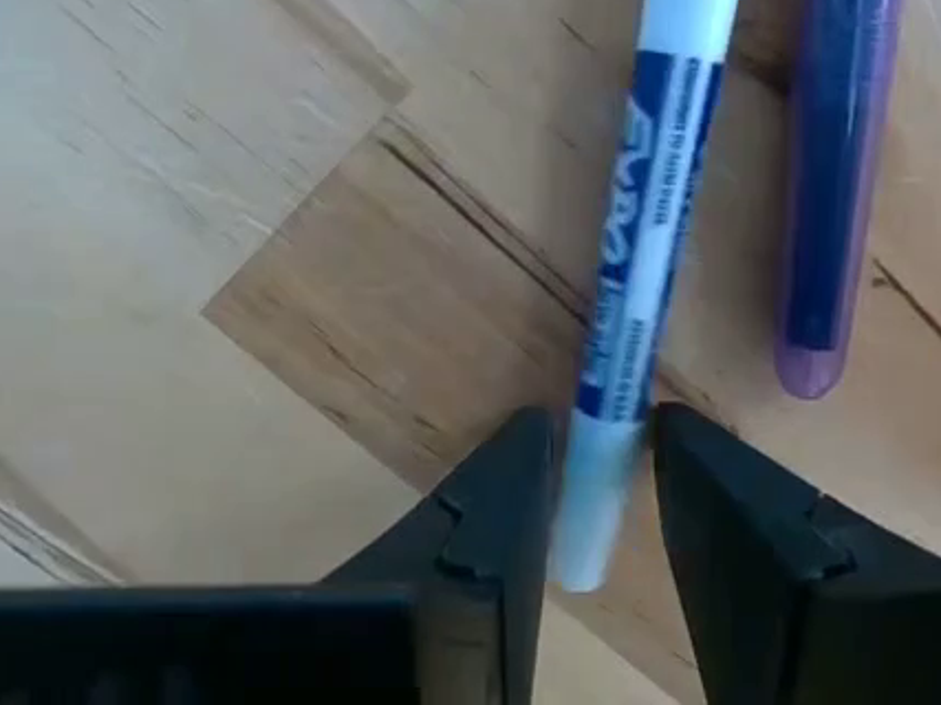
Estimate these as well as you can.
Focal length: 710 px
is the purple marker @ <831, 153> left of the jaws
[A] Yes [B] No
B
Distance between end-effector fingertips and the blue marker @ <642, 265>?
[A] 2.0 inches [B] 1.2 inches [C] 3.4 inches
B
